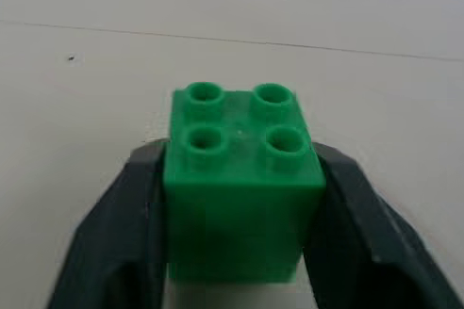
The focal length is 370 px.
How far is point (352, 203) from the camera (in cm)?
6.5
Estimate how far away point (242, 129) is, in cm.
8.3
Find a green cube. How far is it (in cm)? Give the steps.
Location: (241, 174)
Edges: (163, 182), (325, 182)
Size in the image = 325 - 163 = 162 px
Physical size: about 3.1 cm
Depth = focal length * physical size / size in the image = 370 * 3.1 / 162 = 7.1 cm
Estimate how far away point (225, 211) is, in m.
0.07
